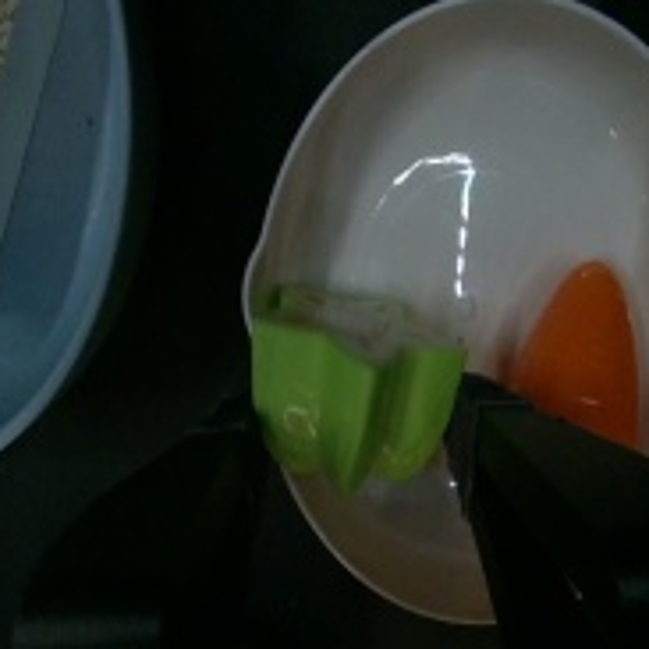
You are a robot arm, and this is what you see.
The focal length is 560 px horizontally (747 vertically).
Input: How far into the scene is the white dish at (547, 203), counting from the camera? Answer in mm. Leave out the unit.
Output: 143
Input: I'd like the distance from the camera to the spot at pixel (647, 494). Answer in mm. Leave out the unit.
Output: 81
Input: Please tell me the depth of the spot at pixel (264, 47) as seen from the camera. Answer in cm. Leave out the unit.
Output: 15
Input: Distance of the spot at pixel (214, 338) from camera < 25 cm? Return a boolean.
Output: True
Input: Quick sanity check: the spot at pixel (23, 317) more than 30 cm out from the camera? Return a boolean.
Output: False
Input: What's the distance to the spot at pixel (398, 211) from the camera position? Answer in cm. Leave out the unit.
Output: 15
